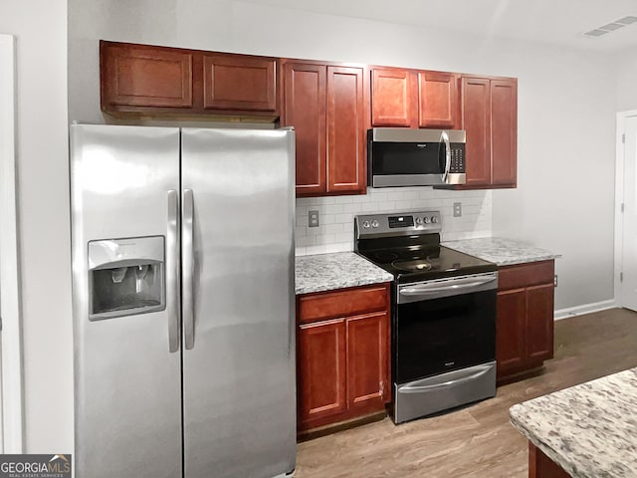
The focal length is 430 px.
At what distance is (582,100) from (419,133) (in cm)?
247

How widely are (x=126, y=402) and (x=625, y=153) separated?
507 cm

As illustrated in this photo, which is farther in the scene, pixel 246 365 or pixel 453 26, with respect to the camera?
pixel 453 26

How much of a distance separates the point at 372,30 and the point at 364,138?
998 millimetres

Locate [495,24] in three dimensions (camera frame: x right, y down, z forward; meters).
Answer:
(1.41, -1.72, 3.46)

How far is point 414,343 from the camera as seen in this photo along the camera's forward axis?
2.64m

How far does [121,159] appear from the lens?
1796 mm

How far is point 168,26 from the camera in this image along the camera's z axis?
276cm

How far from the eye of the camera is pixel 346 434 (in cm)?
260

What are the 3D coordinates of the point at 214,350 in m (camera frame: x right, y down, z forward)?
(-0.49, 0.52, 2.02)

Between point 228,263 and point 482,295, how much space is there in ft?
5.60

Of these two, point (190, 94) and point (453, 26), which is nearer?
point (190, 94)

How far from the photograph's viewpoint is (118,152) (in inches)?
70.5

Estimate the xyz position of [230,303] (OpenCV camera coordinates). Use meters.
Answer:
(-0.41, 0.30, 2.03)

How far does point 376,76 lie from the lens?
9.53ft

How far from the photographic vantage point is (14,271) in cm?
191

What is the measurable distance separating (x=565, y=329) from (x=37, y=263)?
172 inches

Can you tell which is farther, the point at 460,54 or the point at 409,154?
the point at 460,54

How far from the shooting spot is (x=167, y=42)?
2.76m

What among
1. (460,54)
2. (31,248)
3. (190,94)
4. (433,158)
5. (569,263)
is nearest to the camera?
(31,248)

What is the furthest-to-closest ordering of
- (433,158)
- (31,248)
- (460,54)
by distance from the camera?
(460,54) → (433,158) → (31,248)

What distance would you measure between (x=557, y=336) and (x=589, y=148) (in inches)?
76.8

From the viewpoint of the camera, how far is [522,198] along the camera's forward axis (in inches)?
160
